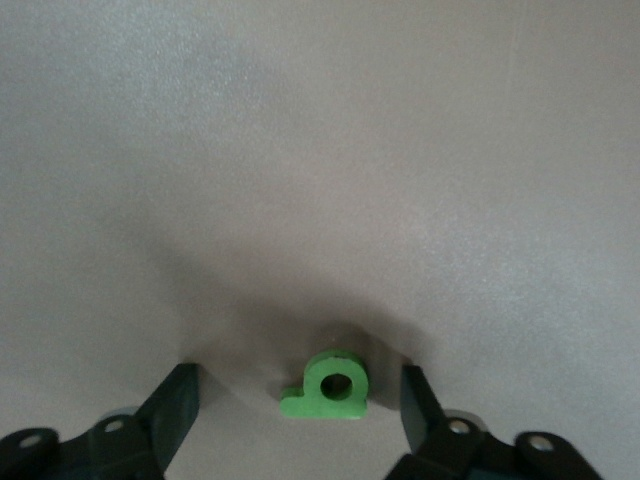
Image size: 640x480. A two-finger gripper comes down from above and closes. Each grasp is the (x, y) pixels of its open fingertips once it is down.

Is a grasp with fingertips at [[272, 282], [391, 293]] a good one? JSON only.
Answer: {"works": false, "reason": "misses"}

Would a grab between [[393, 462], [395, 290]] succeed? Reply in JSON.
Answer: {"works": false, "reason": "misses"}

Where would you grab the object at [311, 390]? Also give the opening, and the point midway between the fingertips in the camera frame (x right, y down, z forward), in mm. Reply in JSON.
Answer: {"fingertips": [[322, 435], [324, 321]], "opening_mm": 46, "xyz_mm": [0, 51, 146]}

